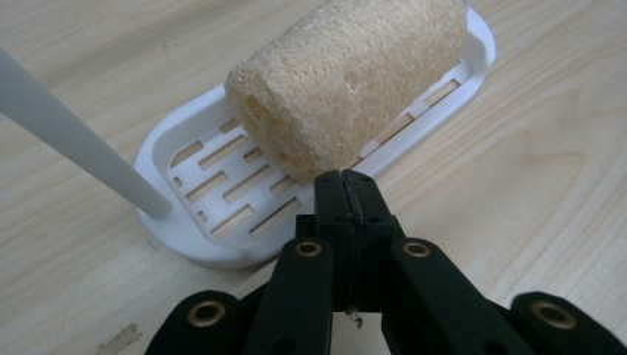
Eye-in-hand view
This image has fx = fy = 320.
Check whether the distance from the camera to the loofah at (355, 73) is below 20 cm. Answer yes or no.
Yes.
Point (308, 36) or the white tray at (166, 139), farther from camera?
The white tray at (166, 139).
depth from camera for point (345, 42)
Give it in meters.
Around 0.099 m.
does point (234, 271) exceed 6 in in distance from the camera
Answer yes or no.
No.
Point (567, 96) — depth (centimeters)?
Around 15.3 cm.
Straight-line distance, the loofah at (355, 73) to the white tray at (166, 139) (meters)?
Around 0.075 m.
